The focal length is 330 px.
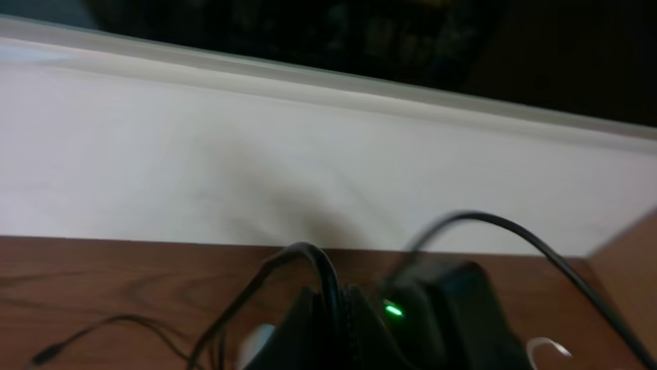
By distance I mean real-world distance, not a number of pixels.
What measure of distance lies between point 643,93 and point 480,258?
0.452 meters

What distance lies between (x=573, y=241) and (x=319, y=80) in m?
0.776

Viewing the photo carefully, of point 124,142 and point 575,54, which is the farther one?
point 575,54

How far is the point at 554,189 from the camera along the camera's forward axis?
655 millimetres

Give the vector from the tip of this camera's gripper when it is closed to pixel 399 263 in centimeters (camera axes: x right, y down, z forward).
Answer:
(15.5, 14.0, 64.7)

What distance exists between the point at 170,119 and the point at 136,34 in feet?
0.354

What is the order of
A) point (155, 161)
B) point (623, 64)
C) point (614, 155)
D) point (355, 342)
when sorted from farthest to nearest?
point (614, 155)
point (623, 64)
point (155, 161)
point (355, 342)

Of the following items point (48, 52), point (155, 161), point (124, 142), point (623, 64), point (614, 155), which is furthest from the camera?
point (614, 155)

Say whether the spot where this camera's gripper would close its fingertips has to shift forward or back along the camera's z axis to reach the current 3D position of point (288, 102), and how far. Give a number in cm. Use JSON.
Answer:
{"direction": "forward", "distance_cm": 35.1}

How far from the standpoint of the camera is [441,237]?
0.743m

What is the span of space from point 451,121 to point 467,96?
0.061 m

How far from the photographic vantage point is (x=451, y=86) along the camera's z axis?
1.739 feet

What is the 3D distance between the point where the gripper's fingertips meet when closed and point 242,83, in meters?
0.385

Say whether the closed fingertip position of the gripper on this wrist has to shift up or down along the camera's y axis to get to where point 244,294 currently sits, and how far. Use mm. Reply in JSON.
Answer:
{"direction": "down", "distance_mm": 166}

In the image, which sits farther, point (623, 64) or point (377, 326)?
point (623, 64)

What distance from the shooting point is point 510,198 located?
662 mm

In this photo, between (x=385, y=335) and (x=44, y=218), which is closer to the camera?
(x=385, y=335)

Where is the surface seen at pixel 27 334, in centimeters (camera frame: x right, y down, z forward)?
(-45.0, 22.1, 49.0)

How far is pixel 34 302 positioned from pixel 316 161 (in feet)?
1.628

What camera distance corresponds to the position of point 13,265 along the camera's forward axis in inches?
21.57

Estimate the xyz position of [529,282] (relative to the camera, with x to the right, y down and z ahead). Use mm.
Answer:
(480, 234, 800)

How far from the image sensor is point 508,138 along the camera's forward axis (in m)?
0.539

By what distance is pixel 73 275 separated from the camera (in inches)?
22.05

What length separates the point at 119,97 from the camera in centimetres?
41.4

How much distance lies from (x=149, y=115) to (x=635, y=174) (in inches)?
34.16

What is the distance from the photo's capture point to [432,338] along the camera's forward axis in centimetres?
19.4

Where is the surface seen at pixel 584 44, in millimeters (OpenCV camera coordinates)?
(395, -219, 513)
